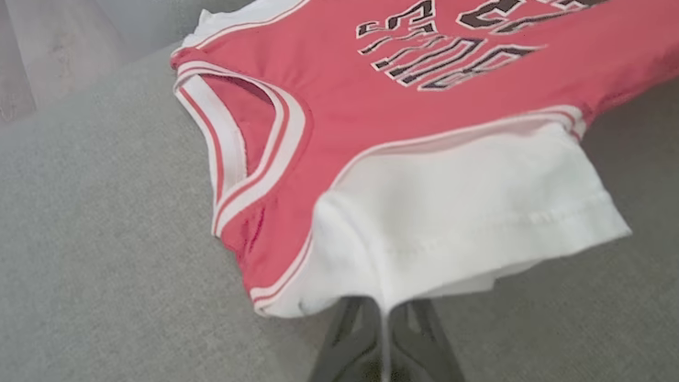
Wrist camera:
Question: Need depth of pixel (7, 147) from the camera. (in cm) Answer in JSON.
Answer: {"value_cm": 36.8}

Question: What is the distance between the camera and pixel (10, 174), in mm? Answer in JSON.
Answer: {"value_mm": 337}

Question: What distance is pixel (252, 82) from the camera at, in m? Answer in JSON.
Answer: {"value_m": 0.321}

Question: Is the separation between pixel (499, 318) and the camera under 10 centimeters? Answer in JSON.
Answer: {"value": false}

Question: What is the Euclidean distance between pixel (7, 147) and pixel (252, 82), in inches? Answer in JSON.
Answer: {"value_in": 8.1}

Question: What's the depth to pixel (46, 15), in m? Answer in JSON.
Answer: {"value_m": 1.590}

